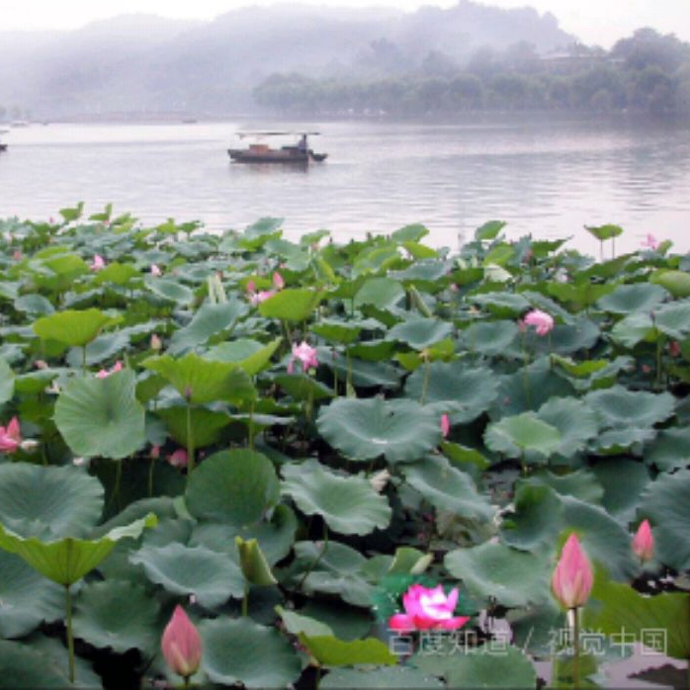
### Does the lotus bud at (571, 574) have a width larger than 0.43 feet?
No

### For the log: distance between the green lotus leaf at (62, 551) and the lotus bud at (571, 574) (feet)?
Approximately 3.8 feet

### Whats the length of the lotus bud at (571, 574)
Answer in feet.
Approximately 0.5 feet

